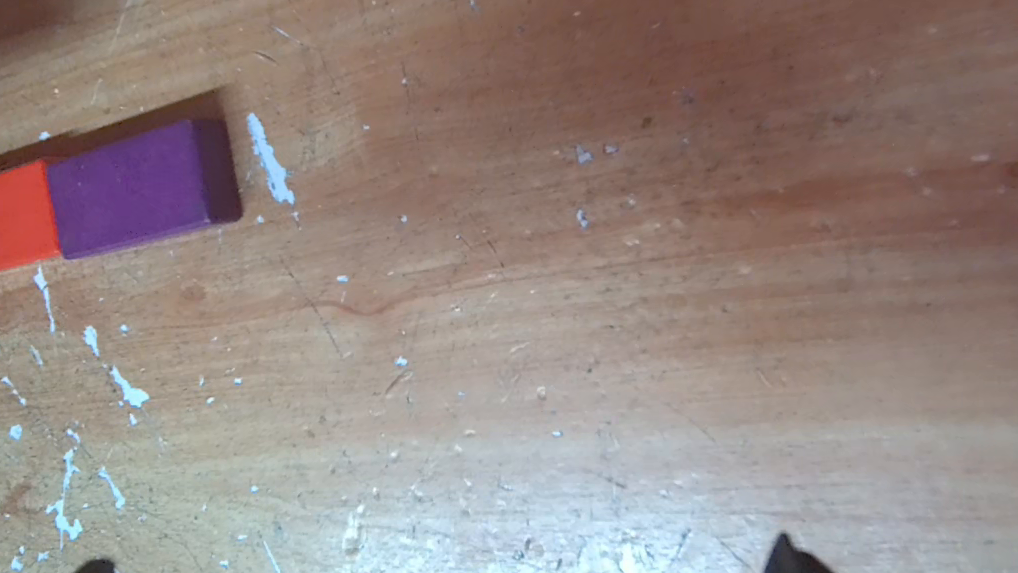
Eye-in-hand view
Which side of the photo is the purple block near <150, 188> not on, left or right?
Answer:
right
Pulling the purple block near <150, 188> toward the side edge of the photo it's closest to: right or left?
Answer:
left
